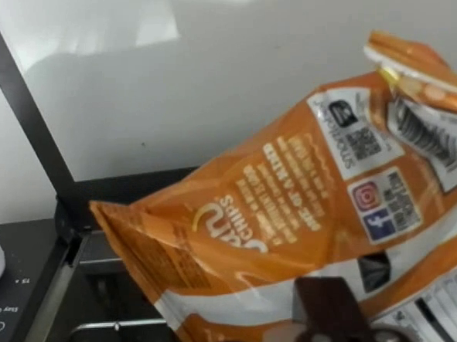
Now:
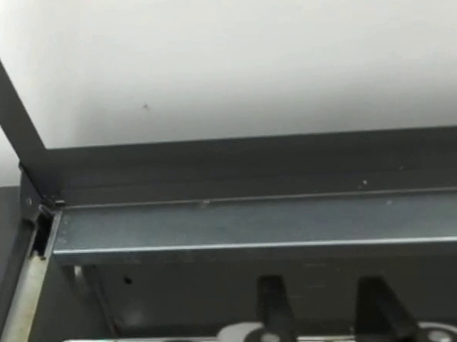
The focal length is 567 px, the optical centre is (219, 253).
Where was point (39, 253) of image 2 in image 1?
[69, 263]
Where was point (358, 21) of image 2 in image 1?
[285, 77]
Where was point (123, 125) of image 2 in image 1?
[129, 163]
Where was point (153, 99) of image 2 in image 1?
[149, 142]
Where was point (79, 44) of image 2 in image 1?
[95, 104]
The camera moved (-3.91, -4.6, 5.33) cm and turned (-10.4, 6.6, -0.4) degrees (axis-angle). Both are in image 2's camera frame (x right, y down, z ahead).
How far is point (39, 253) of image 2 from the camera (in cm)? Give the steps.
In image 1: (69, 263)
Lens distortion: small
With the camera's turn undone = (69, 263) rotated by (10.4, -6.6, 0.4) degrees = (-6, 156)
Parallax in y = 156 − 253 = -97 px
Pixels from centre = 156 − 253 = -97 px
Depth = (focal length × move down − pixels from centre × move ahead) ÷ parallax = (567 × (-4.6) − (-97) × 5.33) ÷ (-97) = (-2608.2 − (-517.01)) ÷ (-97) = -2091.19 ÷ (-97) = 21.6 cm
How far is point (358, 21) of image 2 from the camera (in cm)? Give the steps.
In image 1: (285, 77)
Lens distortion: small
With the camera's turn undone = (285, 77) rotated by (10.4, -6.6, 0.4) degrees = (223, -42)
Parallax in x = 223 − 358 = -135 px
Pixels from centre = 223 − 219 = 4 px
Depth = (focal length × move right − pixels from centre × move ahead) ÷ parallax = (567 × (-3.91) − 4 × 5.33) ÷ (-135) = (-2216.97 − 21.32) ÷ (-135) = -2238.29 ÷ (-135) = 16.6 cm
